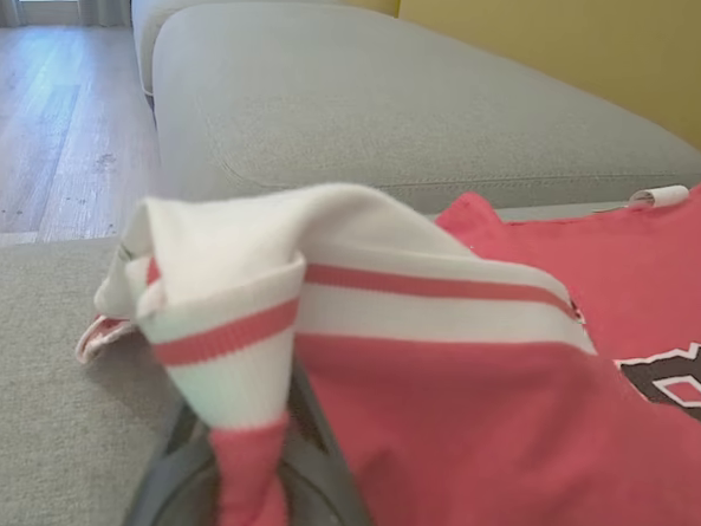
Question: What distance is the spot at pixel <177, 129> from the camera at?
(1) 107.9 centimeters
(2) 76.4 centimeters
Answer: 2

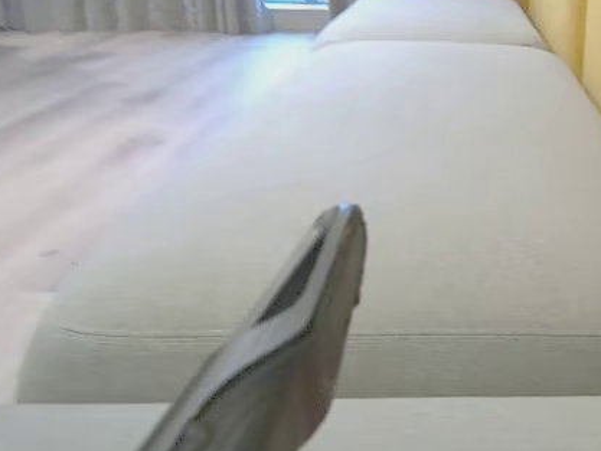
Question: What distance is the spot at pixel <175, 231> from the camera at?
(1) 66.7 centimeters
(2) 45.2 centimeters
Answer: 1

